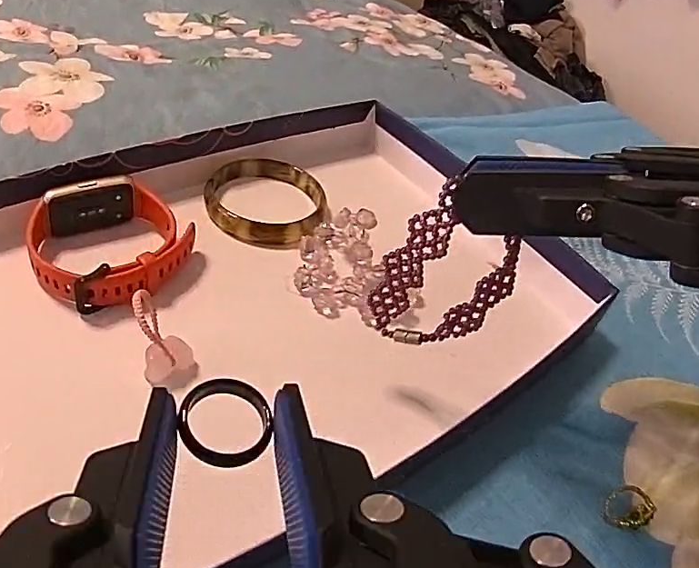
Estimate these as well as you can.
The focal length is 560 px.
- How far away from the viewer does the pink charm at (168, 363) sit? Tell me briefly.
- Roughly 19.2 centimetres.
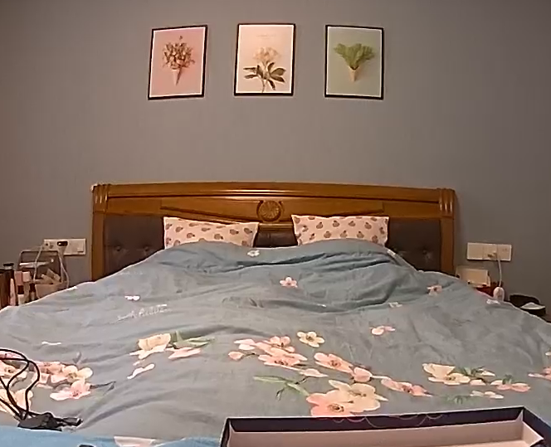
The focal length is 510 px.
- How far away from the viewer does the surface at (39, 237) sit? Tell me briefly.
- Roughly 260.1 centimetres.
